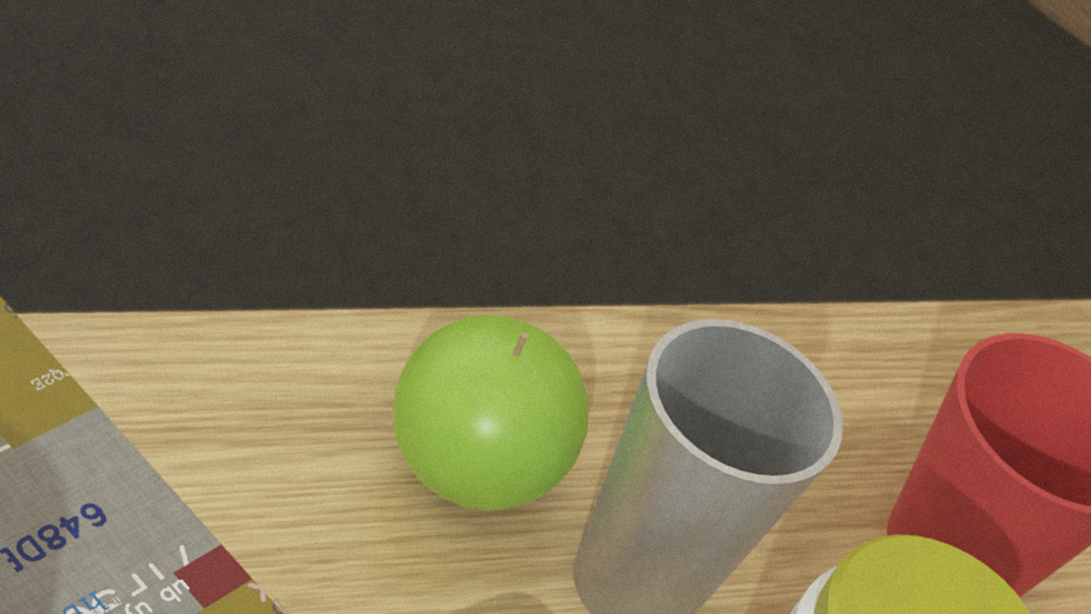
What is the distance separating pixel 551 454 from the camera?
0.599 meters

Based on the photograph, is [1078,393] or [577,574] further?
[1078,393]

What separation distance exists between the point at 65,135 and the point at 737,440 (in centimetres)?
157.1

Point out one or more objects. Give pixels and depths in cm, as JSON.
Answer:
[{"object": "cup", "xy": [1032, 437], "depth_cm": 68.1}]

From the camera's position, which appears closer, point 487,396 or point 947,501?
point 487,396

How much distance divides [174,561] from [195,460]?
1.72 inches

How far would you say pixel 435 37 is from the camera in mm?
2352

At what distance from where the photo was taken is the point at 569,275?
211.7 centimetres

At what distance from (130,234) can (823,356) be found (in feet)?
4.408

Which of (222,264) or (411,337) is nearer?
(411,337)

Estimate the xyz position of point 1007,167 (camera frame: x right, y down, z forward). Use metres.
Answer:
(0.679, -0.205, 2.546)

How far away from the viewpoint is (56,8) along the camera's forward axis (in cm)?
216.5

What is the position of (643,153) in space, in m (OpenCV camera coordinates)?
(0.132, -0.206, 2.318)

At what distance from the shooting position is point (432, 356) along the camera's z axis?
23.76 inches

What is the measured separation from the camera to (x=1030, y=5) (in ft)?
9.451

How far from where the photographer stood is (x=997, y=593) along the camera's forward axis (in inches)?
20.63

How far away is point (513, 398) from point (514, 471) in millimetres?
25

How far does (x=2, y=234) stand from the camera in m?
1.894
